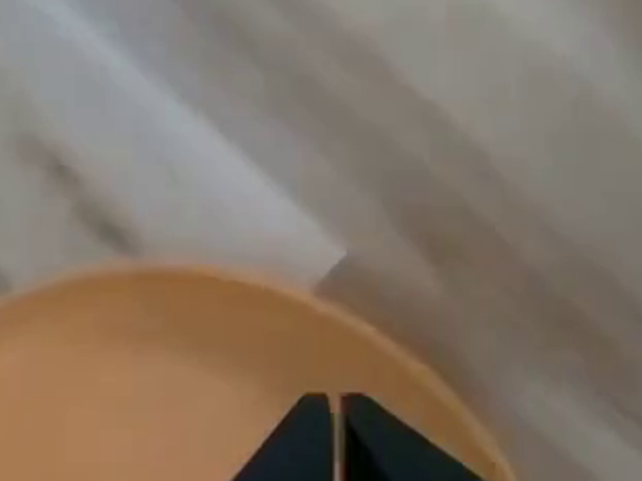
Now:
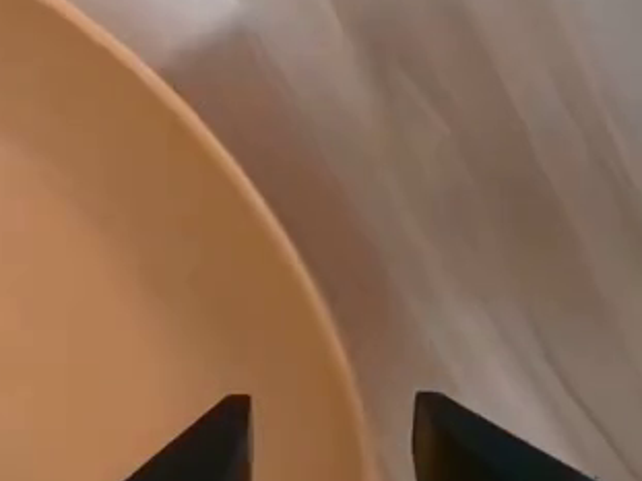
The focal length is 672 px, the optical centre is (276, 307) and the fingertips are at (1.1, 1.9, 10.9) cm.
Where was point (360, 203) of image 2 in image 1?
[454, 341]
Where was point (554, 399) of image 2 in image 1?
[634, 436]
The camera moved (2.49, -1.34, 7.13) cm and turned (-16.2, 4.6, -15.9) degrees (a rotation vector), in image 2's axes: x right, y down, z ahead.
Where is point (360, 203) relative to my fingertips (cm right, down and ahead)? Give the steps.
Same point in image 1: (454, 341)
Lens distortion: small
With the camera's turn undone = (454, 341) rotated by (16.2, -4.6, 15.9) degrees = (410, 192)
Disparity in x = 410 - 360 = 50 px
Pixels from centre = 410 - 276 = 134 px
Depth = (focal length * move right - pixels from centre * move ahead) / disparity = (672 * 2.49 - 134 * 7.13) / 50 = (1673.28 - 955.42) / 50 = 717.86 / 50 = 14.4 cm
Right of the camera = (x - centre x) * depth / focal length = (360 - 276) * 14.4 / 672 = 1.8 cm
Down from the camera = (y - centre y) * depth / focal length = (203 - 307) * 14.4 / 672 = -2.2 cm
Offset = (right, down, depth) - fingertips = (1.8, -2.2, 14.4) - (1.1, 1.9, 10.9) = (0.7, -4.1, 3.5) cm
Would the fingertips close on that exact spot? no
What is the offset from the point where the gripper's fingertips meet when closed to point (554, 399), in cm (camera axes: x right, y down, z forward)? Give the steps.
Same point in image 1: (634, 436)
Lens distortion: small
With the camera's turn undone = (634, 436) rotated by (16.2, -4.6, 15.9) degrees = (538, 325)
Disparity in y = 325 - 399 = -74 px
Pixels from centre = 325 - 307 = 18 px
Depth = (focal length * move down - pixels from centre * move ahead) / disparity = (672 * (-1.34) - 18 * 7.13) / (-74) = (-900.48 - 128.34) / (-74) = -1028.82 / (-74) = 13.9 cm
Right of the camera = (x - centre x) * depth / focal length = (554 - 276) * 13.9 / 672 = 5.8 cm
Down from the camera = (y - centre y) * depth / focal length = (399 - 307) * 13.9 / 672 = 1.9 cm
Offset = (right, down, depth) - fingertips = (5.8, 1.9, 13.9) - (1.1, 1.9, 10.9) = (4.7, 0.0, 3.0) cm
Would the fingertips close on that exact spot? no
